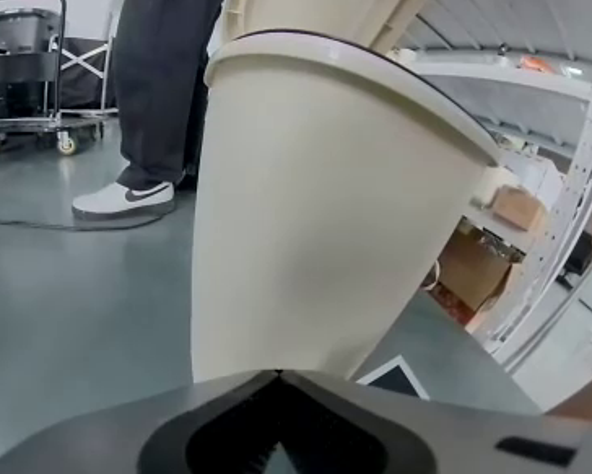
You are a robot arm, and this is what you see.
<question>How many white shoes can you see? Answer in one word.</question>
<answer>One</answer>
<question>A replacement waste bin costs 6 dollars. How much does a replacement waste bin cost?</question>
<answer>6 dollars</answer>
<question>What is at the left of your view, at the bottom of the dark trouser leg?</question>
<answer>It is a white shoe with a dark swoosh on its side.</answer>
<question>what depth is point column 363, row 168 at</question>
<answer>98 mm from the camera.</answer>
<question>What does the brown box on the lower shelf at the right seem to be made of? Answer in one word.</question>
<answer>Cardboard</answer>
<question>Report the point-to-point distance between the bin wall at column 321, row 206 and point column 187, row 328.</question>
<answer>My estimate is 389 mm.</answer>
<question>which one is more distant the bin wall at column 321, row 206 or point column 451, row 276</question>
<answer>It would be point column 451, row 276.</answer>
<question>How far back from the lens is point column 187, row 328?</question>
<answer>The camera is 389 mm from point column 187, row 328.</answer>
